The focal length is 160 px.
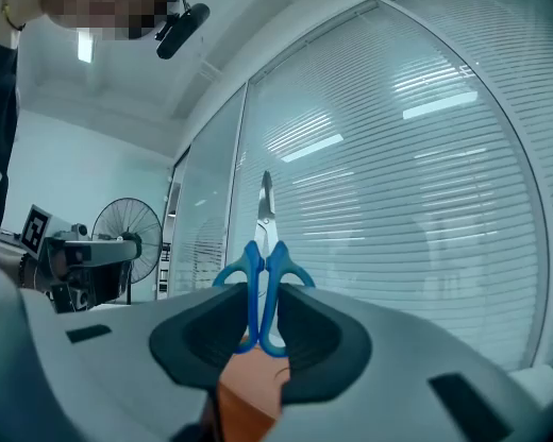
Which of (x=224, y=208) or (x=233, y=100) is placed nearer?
(x=224, y=208)

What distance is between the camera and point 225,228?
78.6 cm

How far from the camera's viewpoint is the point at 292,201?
1.825 feet

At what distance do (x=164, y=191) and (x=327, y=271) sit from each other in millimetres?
2399

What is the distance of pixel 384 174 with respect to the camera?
36.3cm

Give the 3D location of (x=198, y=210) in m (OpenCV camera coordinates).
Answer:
(-0.555, -0.066, 1.057)

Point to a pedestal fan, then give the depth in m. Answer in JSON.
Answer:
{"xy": [129, 232], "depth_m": 1.077}

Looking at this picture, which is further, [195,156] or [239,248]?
[195,156]

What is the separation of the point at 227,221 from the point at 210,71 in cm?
199.1

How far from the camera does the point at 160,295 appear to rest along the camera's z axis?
179.4 cm

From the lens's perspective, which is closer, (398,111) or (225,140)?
(398,111)

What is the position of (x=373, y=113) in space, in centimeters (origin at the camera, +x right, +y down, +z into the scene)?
(29.6, -31.1, 37.8)

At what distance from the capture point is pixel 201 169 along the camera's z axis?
45.14 inches

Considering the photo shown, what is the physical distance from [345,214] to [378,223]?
9.2 cm

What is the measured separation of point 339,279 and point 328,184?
0.277m

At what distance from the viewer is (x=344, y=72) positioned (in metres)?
0.443

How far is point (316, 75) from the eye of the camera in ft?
1.741

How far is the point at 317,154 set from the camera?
505mm
